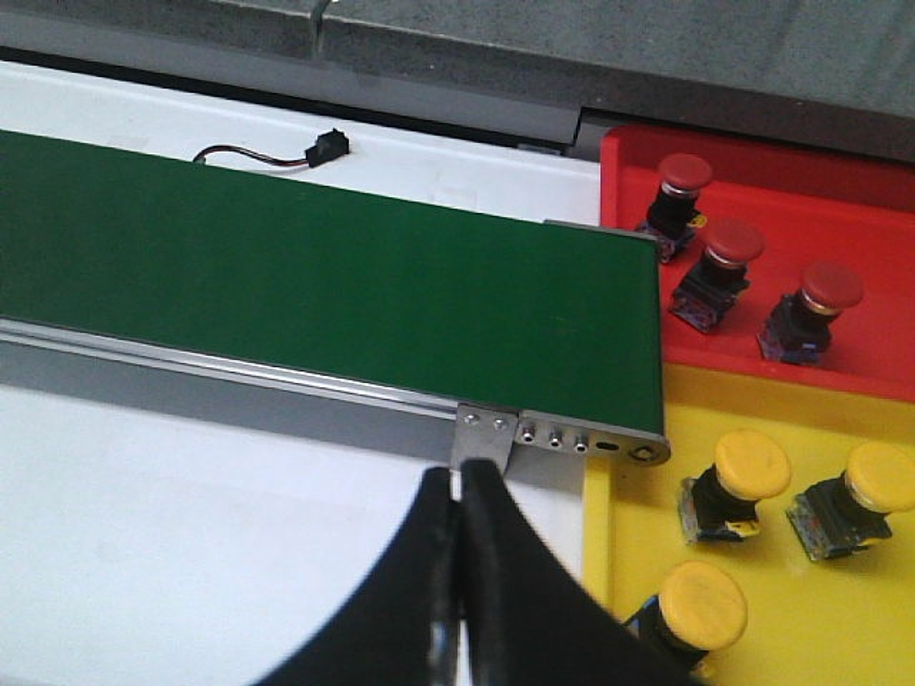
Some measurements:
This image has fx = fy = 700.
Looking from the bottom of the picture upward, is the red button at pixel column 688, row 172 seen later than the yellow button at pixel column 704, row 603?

yes

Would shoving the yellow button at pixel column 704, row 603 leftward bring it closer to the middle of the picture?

yes

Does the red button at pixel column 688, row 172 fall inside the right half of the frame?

yes

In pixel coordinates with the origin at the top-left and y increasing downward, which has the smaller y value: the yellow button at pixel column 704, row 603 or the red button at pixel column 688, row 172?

the red button

